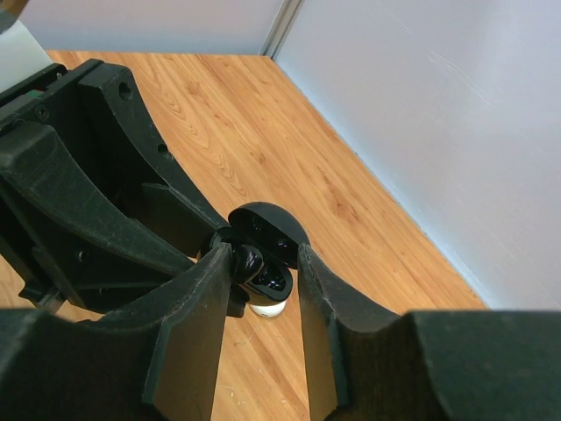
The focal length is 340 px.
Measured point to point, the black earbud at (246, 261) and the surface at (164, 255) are 0.036 m apart.
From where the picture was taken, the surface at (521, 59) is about 0.523 m away.
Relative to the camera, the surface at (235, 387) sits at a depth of 0.354 m.
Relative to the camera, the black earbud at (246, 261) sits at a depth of 0.153 m.
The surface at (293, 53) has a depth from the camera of 0.820 m.
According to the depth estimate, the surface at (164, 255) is 0.148 m from the camera.
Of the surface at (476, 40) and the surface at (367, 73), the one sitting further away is the surface at (367, 73).
